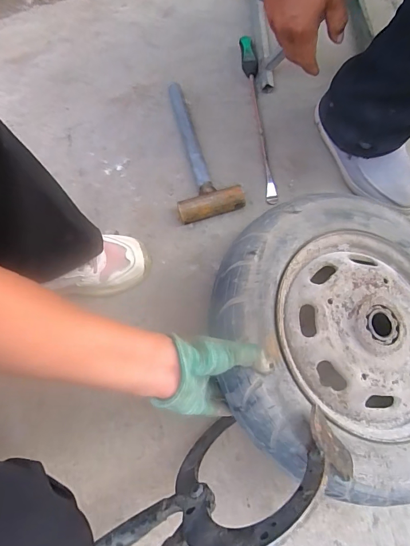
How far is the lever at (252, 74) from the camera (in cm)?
70.2
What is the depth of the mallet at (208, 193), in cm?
70.5
